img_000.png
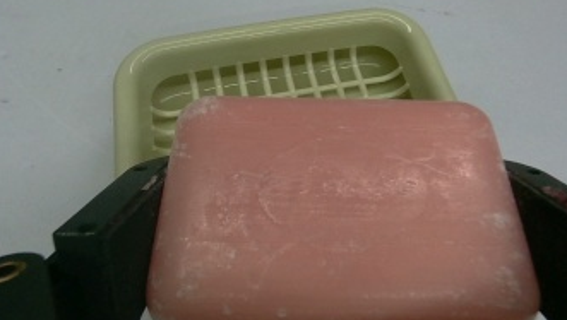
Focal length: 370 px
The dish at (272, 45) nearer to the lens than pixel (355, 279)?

nope

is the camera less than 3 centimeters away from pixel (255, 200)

nope

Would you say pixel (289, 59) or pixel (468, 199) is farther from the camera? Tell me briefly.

Pixel (289, 59), by depth.

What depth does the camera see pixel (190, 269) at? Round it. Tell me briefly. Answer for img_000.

I'd say 6 centimeters.

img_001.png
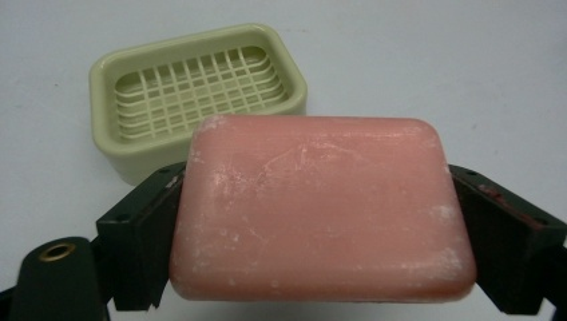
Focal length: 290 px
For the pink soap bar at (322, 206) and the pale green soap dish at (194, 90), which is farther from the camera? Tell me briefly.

The pale green soap dish sits farther back.

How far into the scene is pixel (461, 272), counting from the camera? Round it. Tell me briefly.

Close to 6 centimeters.

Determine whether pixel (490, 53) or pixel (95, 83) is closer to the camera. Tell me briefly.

Pixel (95, 83), it seems.

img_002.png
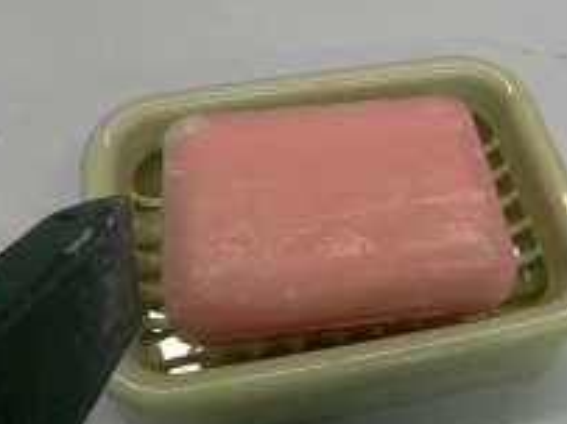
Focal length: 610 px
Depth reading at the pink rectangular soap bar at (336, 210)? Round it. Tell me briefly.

It's 13 centimeters away.

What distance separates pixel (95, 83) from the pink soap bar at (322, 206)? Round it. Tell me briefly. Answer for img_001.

They're about 17 centimeters apart.

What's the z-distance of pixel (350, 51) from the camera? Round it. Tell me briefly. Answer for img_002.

Roughly 21 centimeters from the viewpoint.

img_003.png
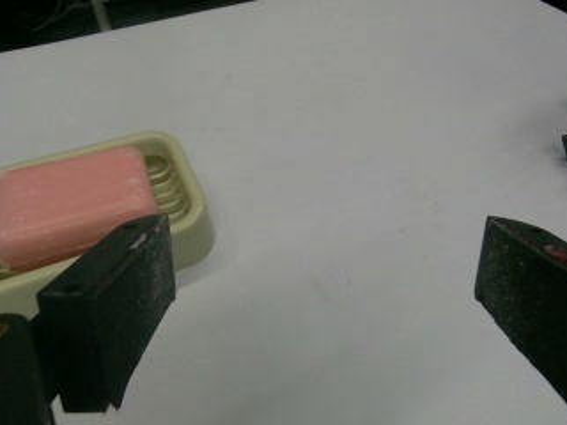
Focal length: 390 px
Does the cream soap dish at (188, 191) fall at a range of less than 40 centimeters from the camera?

yep

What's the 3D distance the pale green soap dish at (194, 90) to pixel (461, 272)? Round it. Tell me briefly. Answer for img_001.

It's about 18 centimeters.

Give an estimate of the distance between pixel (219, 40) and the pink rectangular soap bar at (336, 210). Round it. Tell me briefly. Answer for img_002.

About 11 centimeters apart.

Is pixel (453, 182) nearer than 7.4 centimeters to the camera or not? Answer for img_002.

nope

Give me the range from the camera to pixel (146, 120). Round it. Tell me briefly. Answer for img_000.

Roughly 14 centimeters.

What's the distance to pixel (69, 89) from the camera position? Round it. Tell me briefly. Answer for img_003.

I'd estimate 32 centimeters.

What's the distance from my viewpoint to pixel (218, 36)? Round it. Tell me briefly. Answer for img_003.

Roughly 38 centimeters from the viewpoint.

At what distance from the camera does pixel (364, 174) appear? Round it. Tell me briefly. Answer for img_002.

Its depth is about 14 centimeters.

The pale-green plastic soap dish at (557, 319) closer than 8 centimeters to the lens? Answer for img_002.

nope

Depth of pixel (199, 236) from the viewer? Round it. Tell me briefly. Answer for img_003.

It's about 21 centimeters away.

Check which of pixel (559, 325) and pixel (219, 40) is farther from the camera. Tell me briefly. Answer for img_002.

Pixel (219, 40) is more distant.

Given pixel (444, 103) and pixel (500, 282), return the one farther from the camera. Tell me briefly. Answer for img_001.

Pixel (444, 103) is further away.

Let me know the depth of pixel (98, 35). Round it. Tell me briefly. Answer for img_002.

The camera is 22 centimeters from pixel (98, 35).

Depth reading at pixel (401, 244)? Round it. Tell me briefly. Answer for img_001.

That's 6 centimeters.

